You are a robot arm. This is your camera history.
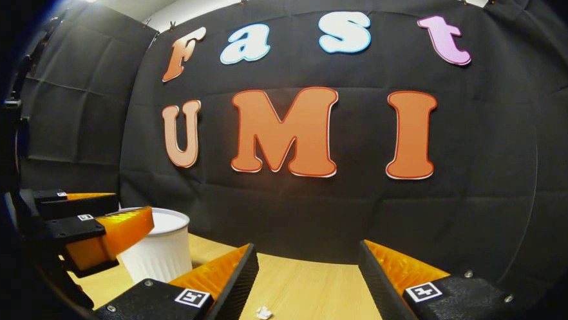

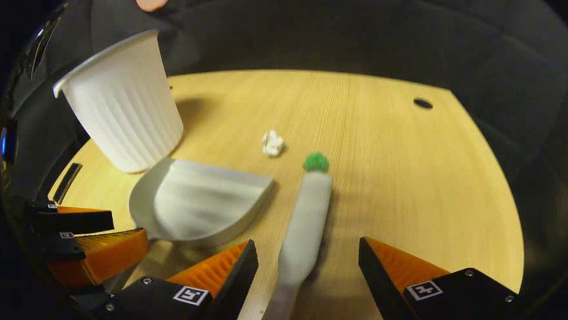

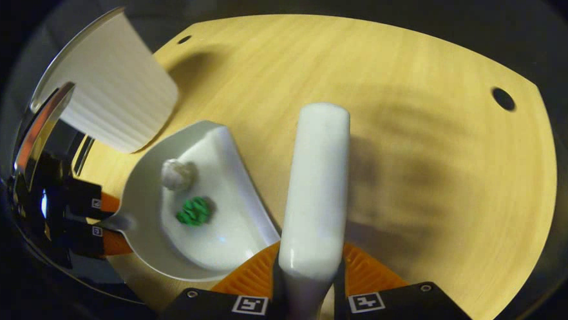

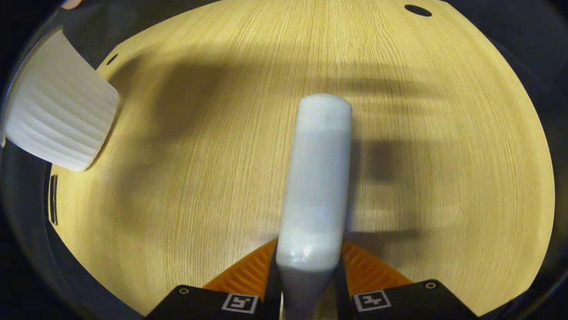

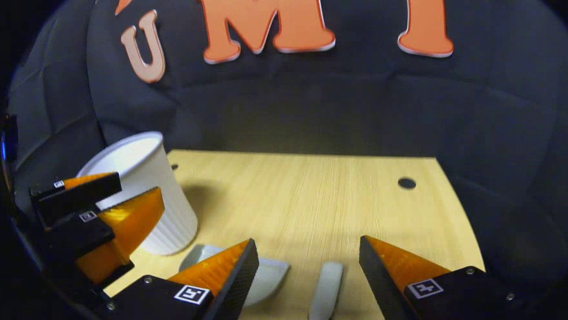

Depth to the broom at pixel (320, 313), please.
20 cm.
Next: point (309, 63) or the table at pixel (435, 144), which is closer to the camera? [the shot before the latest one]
The table at pixel (435, 144).
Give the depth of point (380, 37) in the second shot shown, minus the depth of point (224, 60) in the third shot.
6 cm.
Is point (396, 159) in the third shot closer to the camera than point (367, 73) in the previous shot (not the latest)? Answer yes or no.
No.
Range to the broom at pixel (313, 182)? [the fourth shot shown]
11 cm.
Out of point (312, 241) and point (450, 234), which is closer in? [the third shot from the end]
Point (312, 241).
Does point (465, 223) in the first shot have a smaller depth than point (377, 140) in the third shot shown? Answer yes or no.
No.
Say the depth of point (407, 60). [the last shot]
39 cm.
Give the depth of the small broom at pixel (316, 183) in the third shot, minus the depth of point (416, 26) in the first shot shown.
-38 cm.
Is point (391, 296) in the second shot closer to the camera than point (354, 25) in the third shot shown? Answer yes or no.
Yes.
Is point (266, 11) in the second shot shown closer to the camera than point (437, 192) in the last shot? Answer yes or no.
No.
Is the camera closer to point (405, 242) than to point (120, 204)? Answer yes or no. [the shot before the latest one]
Yes.
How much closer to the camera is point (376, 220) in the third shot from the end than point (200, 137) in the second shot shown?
18 cm.
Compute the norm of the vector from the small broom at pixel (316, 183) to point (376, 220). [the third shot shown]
12 cm.
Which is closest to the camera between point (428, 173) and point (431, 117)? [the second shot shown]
Point (428, 173).
